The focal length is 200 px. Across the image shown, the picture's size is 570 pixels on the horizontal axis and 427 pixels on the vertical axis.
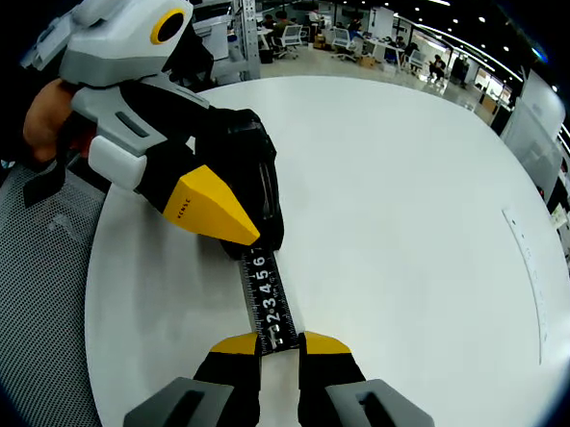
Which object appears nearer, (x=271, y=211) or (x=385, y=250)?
(x=271, y=211)

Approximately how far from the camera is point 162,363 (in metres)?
0.102

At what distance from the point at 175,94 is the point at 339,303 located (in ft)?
0.681

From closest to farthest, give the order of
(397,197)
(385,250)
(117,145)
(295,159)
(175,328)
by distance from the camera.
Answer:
1. (117,145)
2. (175,328)
3. (385,250)
4. (397,197)
5. (295,159)

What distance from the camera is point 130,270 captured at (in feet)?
0.470

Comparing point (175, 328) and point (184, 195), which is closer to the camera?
point (184, 195)

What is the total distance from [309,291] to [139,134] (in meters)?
0.155

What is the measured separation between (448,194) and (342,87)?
0.986ft

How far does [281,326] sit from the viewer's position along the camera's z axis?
10.6 cm

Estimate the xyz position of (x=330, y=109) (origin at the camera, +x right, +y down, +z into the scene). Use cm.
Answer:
(7.2, -16.5, 28.5)

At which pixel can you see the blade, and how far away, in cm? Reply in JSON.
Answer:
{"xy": [264, 299], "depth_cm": 11.4}

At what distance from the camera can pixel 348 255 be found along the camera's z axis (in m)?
0.155

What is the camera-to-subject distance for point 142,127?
93 mm

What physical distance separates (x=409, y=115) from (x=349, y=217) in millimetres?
293

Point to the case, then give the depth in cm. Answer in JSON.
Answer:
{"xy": [250, 171], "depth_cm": 12.6}

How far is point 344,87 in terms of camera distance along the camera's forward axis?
357mm

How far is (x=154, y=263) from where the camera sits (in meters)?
0.149

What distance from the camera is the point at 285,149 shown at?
0.223 meters

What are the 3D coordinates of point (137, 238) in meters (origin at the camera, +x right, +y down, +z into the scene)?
(-0.145, 0.022, 0.162)
